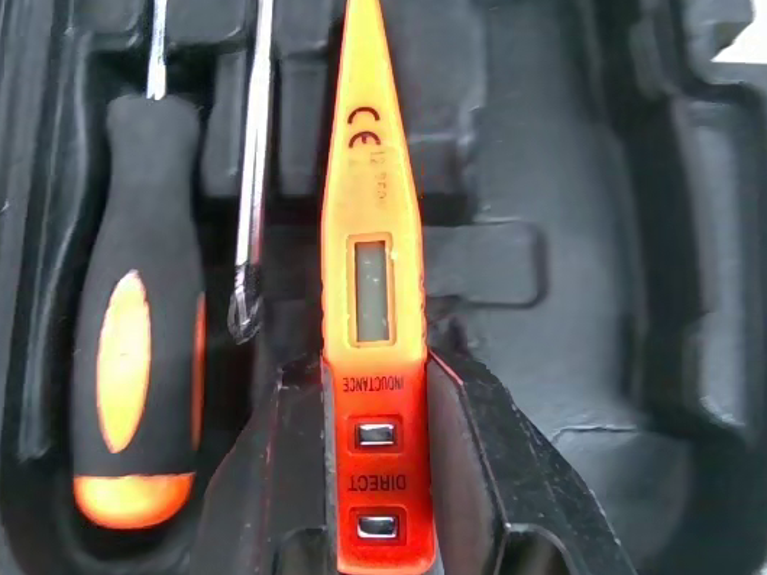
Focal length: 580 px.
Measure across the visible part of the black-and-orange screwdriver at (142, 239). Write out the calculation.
Real size ≈ 9.0 cm
Edges: (132, 527), (148, 74)
Apparent size = √((148 − 132)² + (527 − 74)²) = 453 px
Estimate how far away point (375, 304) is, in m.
0.09
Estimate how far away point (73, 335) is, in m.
0.11
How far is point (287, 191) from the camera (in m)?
0.11
